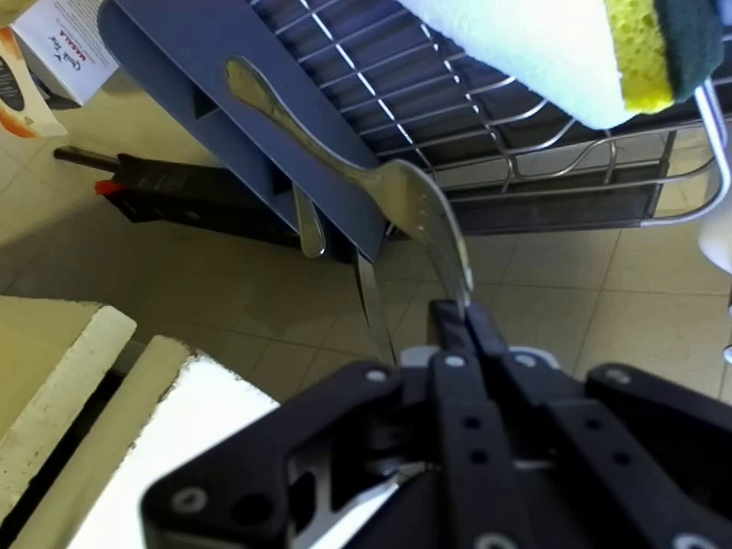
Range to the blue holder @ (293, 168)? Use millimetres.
472 mm

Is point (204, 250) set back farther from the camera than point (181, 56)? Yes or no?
yes

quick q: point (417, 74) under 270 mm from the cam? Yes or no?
no

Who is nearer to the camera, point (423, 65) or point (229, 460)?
point (229, 460)

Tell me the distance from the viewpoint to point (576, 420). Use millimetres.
99 mm

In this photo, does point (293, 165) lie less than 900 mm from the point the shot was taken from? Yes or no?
yes

